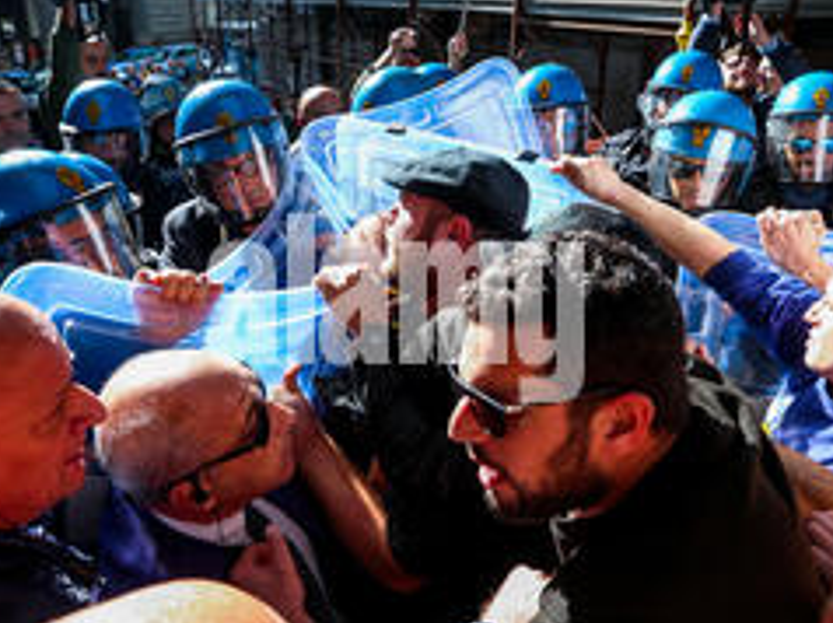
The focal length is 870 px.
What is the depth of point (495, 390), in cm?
85.8
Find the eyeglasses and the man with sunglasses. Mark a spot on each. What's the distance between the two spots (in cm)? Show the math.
Eyeglasses: pixel (505, 411), depth ≈ 85.0 cm
Man with sunglasses: pixel (638, 523), depth ≈ 75.0 cm
Offset across the image ≈ 13.6 cm
Depth offset = 85.0 - 75.0 = 10.0 cm
Distance = √(offset across the image² + depth offset²) = √(13.6² + 10.0²) = 16.9 cm
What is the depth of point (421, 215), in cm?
127.3
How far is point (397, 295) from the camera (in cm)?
123.2
